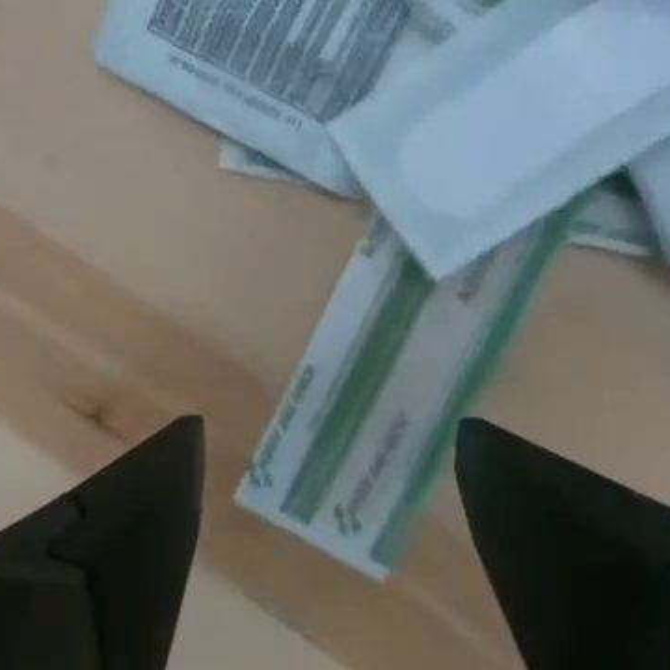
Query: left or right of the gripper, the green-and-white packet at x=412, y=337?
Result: Right.
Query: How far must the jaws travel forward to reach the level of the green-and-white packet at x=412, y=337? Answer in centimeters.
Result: 1.4cm.
